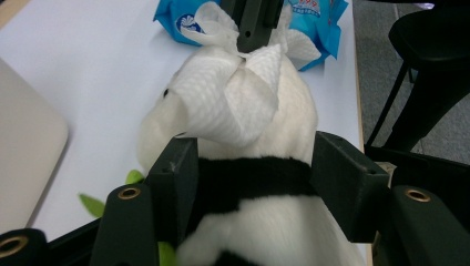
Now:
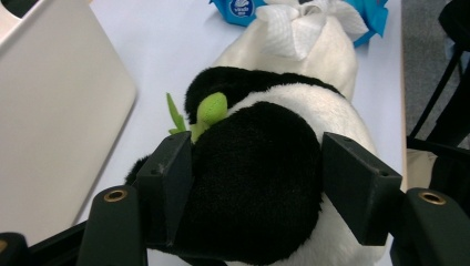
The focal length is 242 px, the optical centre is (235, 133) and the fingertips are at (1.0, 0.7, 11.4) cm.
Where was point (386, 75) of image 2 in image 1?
[342, 88]
